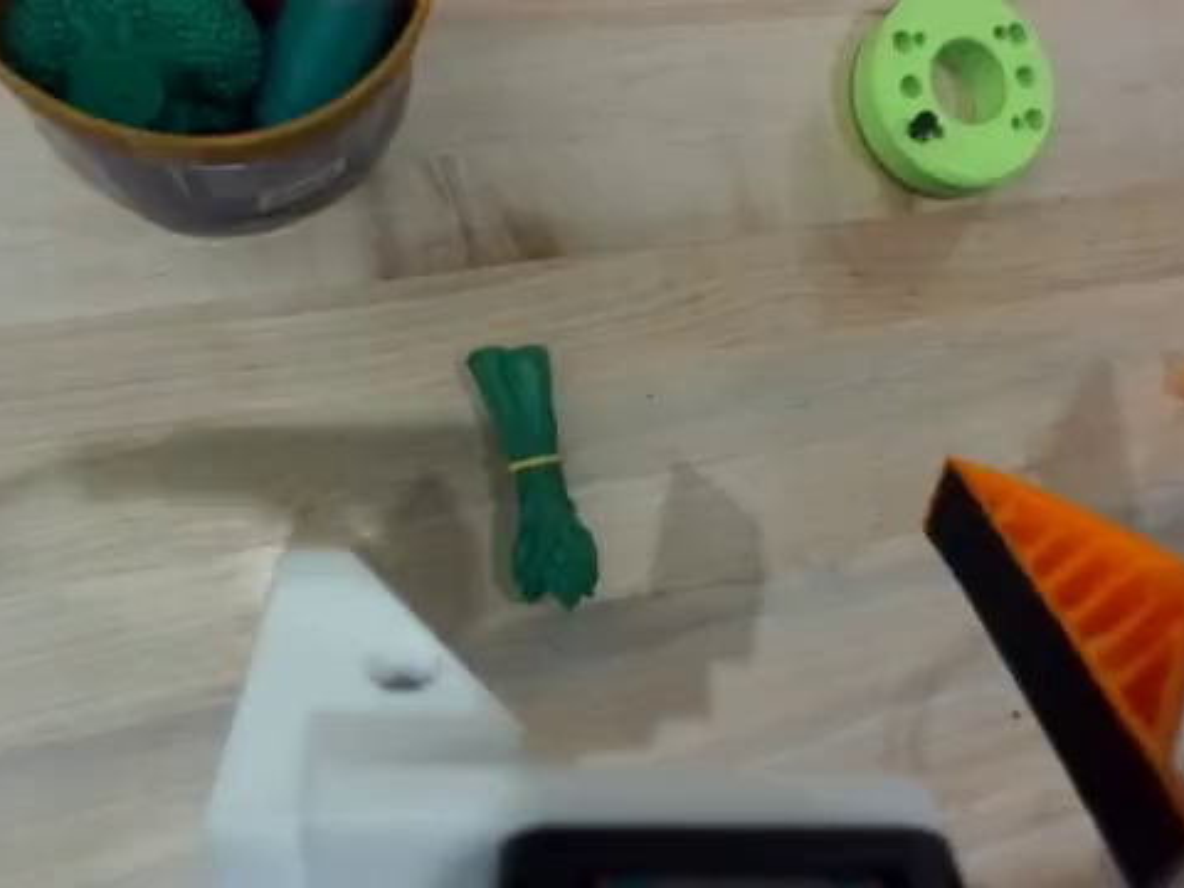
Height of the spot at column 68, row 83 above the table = 73 millimeters
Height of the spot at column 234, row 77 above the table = 75 millimeters
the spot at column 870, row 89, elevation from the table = 15 millimeters
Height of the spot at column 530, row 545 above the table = 19 millimeters
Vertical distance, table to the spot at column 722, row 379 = 0 millimeters
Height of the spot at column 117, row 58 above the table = 83 millimeters
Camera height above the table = 339 millimeters
